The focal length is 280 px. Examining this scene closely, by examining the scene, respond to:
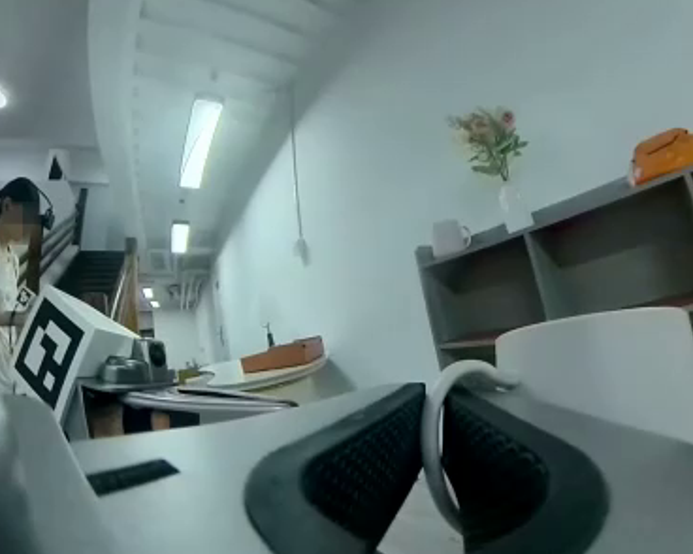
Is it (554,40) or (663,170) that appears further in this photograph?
(554,40)

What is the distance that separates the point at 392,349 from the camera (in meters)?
1.087

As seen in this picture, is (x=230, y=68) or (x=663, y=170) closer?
(x=663, y=170)

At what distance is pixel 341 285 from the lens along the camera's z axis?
1.385 metres

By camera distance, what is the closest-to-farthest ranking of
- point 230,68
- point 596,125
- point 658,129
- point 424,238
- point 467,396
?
point 467,396, point 658,129, point 596,125, point 424,238, point 230,68

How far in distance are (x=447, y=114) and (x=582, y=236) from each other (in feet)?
1.922

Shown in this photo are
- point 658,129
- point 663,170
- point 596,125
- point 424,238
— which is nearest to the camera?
point 663,170

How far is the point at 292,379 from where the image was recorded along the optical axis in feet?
3.295

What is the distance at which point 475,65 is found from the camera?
2.205 ft

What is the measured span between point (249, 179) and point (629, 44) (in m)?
3.167

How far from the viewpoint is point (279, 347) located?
109.8 centimetres

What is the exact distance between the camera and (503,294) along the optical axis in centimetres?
65.5

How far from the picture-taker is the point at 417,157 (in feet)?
3.003

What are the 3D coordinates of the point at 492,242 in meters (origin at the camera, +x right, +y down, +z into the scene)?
(0.307, -0.072, 0.547)

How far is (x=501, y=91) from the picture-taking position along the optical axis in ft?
1.996

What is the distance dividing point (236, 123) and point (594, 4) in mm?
2750

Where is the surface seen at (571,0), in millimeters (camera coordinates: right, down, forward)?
(525, -734, 380)

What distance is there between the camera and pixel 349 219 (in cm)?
130.3

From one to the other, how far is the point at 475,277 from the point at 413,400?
0.712 metres

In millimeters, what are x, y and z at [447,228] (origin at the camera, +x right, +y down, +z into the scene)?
(249, -121, 678)

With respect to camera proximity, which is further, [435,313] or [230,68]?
[230,68]

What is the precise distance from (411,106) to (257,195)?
208.1 cm

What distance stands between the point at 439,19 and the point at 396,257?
929mm
